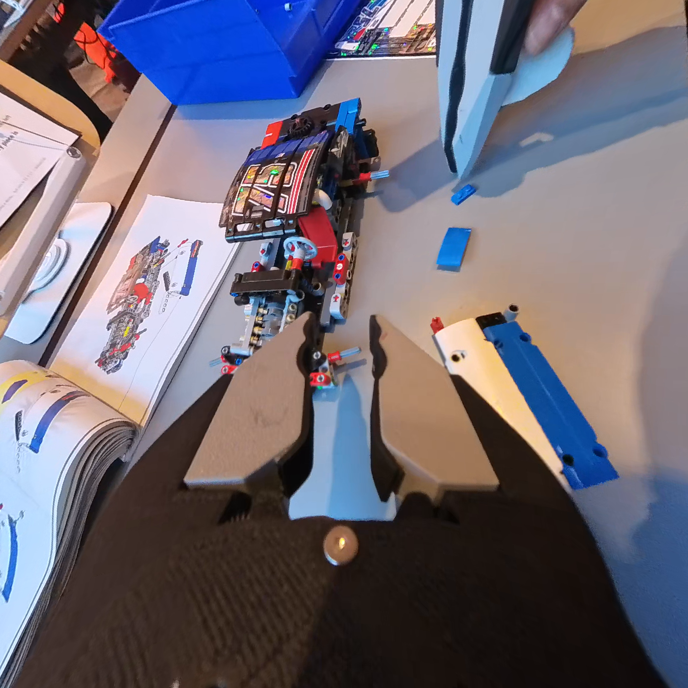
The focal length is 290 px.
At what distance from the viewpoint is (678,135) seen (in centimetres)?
18.2

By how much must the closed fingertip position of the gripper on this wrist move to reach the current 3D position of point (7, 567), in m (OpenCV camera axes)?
(-0.285, 0.205, 0.093)

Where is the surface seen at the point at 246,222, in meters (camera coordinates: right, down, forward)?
(-0.067, -0.083, 0.198)

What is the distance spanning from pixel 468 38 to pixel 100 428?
0.362m

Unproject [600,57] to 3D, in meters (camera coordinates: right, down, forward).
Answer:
(0.194, -0.217, 0.219)

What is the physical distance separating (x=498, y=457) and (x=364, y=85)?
0.387 m

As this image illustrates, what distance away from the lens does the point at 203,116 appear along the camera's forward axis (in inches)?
16.38

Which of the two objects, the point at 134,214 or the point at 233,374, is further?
the point at 134,214

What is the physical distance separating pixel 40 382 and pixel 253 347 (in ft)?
0.784

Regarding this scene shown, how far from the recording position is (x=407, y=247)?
22.6 centimetres

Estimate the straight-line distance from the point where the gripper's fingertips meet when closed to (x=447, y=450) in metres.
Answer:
0.095

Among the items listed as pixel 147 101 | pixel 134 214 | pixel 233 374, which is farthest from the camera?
pixel 147 101

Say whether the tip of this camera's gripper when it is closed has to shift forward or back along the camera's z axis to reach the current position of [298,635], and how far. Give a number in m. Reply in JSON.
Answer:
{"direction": "back", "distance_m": 0.112}

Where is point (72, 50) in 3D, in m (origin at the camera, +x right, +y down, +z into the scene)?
(-2.390, -2.586, 2.545)

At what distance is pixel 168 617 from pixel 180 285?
319mm

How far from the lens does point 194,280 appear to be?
30.0 centimetres

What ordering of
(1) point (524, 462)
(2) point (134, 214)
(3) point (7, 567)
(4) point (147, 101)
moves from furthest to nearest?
(4) point (147, 101) > (2) point (134, 214) > (3) point (7, 567) > (1) point (524, 462)

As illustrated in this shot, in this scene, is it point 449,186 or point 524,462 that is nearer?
point 524,462

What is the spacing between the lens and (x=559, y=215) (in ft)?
0.631

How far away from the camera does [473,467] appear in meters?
0.066

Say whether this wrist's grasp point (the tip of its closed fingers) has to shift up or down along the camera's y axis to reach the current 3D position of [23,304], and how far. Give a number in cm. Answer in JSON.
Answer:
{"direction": "up", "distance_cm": 4.3}

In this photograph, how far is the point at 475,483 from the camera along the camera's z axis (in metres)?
0.063

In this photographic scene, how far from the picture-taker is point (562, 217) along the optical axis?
19.1 centimetres

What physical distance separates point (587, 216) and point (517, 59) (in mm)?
100

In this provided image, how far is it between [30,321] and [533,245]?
0.591 meters

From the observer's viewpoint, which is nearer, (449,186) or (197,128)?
(449,186)

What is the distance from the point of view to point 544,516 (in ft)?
0.189
